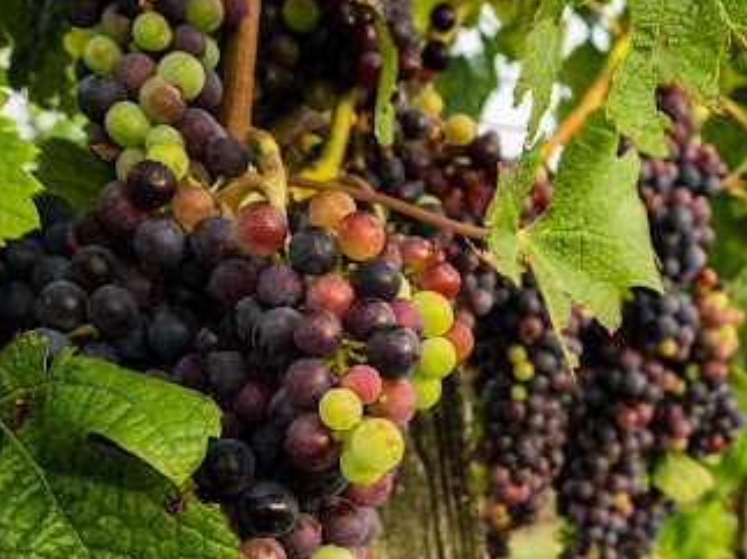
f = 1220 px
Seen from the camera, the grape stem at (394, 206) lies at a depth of 0.433 metres.
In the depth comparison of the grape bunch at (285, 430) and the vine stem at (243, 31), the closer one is the grape bunch.
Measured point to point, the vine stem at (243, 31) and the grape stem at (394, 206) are 0.095 metres apart.
